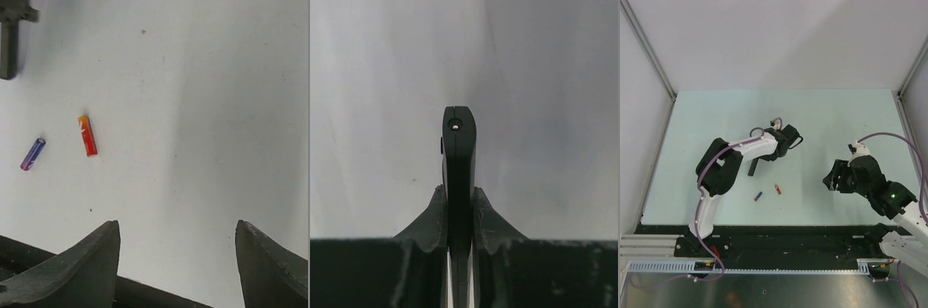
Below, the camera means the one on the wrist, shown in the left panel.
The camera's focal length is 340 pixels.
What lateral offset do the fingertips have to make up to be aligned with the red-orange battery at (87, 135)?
95 millimeters to the left
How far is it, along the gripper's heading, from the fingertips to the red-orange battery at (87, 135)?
185 millimeters
